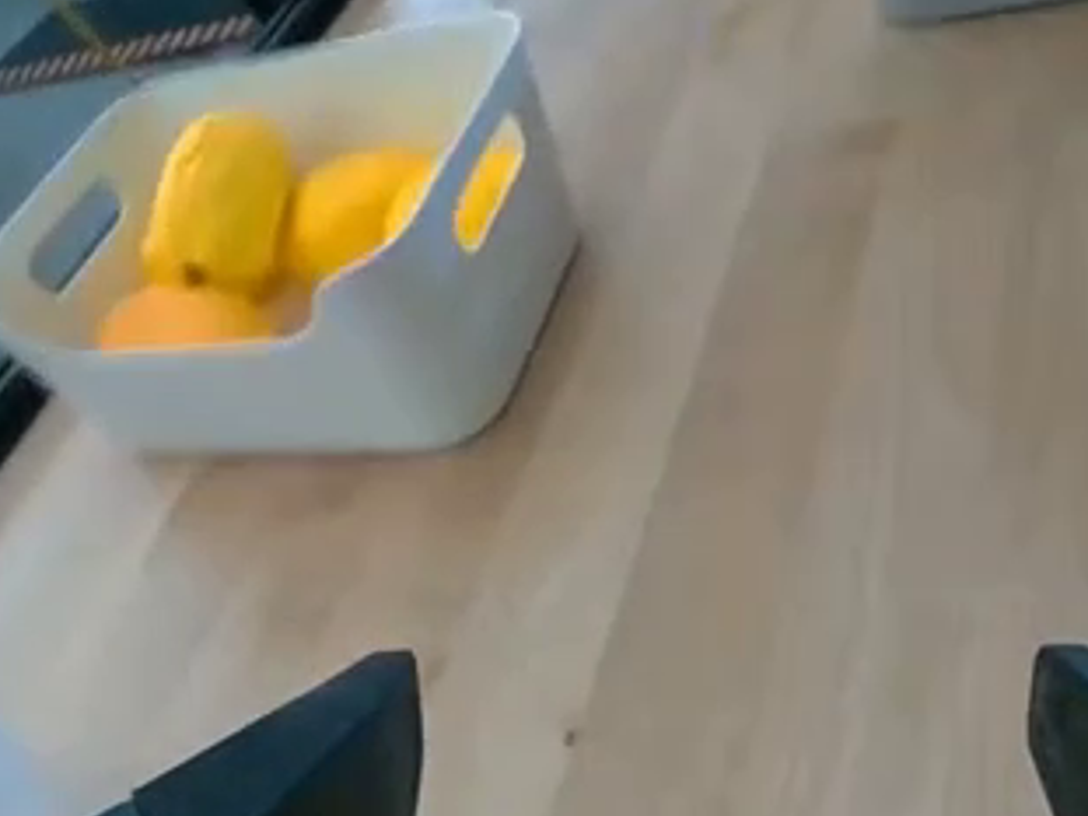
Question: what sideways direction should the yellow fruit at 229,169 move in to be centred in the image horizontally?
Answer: right

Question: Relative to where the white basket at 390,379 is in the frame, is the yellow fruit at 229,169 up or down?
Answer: up

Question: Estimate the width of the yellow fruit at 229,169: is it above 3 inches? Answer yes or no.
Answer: no

